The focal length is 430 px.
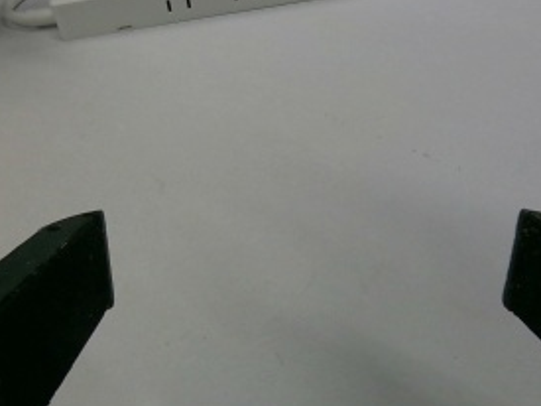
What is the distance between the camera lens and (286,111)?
214mm

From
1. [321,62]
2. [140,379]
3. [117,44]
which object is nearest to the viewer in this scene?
[140,379]

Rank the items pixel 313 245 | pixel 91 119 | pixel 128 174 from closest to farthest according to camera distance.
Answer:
pixel 313 245 < pixel 128 174 < pixel 91 119

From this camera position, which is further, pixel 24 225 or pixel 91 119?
pixel 91 119

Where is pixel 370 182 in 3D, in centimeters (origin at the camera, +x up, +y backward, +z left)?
(0.9, -18.1, -4.2)

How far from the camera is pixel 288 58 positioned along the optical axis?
245 mm

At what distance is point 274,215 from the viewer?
0.172 meters

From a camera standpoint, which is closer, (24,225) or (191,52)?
(24,225)

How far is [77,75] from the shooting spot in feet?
0.801

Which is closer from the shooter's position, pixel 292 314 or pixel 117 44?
pixel 292 314

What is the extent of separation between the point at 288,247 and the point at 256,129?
70mm

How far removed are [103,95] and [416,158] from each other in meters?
0.165

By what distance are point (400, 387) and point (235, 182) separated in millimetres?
101

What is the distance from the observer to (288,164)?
7.48 inches

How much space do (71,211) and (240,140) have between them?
80 millimetres

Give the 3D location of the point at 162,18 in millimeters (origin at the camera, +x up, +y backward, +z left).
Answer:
(119, -275, 70)

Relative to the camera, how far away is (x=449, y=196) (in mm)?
174

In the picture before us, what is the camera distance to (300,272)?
155 millimetres

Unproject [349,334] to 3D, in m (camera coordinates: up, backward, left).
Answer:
(-0.042, -0.139, -0.025)

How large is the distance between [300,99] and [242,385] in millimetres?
143

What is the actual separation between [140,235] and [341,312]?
0.082 meters

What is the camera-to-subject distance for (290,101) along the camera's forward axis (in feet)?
0.719

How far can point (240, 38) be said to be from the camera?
0.262m
